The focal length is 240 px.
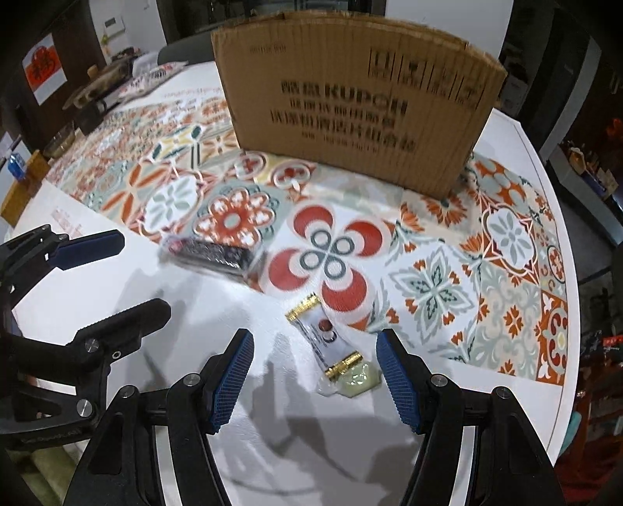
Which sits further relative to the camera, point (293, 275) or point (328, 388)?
point (293, 275)

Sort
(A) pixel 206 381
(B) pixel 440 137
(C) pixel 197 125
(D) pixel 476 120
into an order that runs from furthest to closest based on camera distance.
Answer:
(C) pixel 197 125 → (B) pixel 440 137 → (D) pixel 476 120 → (A) pixel 206 381

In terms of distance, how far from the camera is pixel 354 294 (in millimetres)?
177

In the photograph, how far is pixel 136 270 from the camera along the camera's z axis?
0.618 feet

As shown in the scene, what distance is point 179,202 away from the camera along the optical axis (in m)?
0.221

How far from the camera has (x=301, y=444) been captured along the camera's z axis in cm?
13.1

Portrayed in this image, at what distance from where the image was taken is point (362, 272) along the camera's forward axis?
184 mm

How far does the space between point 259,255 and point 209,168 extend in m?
0.140

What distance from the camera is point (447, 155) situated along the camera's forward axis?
6.39 inches

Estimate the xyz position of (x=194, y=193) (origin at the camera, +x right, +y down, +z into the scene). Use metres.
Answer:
(-0.129, -0.080, 0.225)

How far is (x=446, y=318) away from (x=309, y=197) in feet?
0.523

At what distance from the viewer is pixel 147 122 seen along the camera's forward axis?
1.083 ft

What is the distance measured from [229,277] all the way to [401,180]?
0.592ft

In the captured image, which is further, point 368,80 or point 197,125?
point 197,125

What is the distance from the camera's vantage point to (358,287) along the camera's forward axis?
0.587ft

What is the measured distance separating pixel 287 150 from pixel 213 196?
0.090 metres

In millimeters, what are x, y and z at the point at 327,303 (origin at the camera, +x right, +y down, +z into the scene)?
(9, 26, 174)
